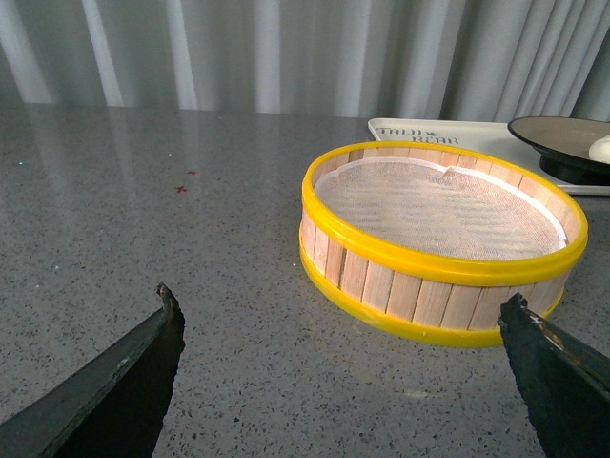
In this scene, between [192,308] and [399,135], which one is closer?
[192,308]

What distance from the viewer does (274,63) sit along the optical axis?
67.5 cm

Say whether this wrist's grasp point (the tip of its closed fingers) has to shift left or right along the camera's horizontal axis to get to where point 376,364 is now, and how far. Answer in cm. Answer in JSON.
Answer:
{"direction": "right", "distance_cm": 3.6}

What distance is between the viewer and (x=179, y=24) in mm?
633

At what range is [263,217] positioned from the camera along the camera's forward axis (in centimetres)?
39.1

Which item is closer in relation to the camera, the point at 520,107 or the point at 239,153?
the point at 239,153

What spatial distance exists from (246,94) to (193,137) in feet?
0.595

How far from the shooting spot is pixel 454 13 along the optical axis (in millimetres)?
625

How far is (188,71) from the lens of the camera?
2.227ft

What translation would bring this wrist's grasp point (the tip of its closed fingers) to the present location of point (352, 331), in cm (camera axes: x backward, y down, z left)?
(-15.8, 4.5, -2.4)

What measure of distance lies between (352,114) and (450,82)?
19.3 cm

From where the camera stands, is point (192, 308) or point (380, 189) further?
point (380, 189)

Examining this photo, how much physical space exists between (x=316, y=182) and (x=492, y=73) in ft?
1.756

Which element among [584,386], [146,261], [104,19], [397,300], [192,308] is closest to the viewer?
[584,386]

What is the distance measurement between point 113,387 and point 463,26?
2.524ft

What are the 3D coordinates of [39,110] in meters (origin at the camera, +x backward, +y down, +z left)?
(-0.705, -0.233, 0.496)

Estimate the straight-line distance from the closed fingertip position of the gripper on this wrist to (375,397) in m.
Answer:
0.139

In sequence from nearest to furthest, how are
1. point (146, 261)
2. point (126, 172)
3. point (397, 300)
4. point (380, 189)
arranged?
point (397, 300)
point (146, 261)
point (380, 189)
point (126, 172)

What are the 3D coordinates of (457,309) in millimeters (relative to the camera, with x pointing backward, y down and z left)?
(-237, 47, -95)

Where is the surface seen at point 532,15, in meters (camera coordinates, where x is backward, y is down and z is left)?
(-0.630, -0.366, -0.381)

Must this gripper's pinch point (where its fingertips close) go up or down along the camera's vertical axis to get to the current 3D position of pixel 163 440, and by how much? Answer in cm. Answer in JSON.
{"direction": "down", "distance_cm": 8.2}

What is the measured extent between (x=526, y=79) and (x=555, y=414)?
2.575 ft

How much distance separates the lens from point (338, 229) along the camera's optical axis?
0.253 m

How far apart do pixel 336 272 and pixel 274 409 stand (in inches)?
3.90

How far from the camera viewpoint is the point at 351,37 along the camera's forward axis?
0.664 metres

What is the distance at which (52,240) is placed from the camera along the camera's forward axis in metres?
0.339

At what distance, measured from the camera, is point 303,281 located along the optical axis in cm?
30.3
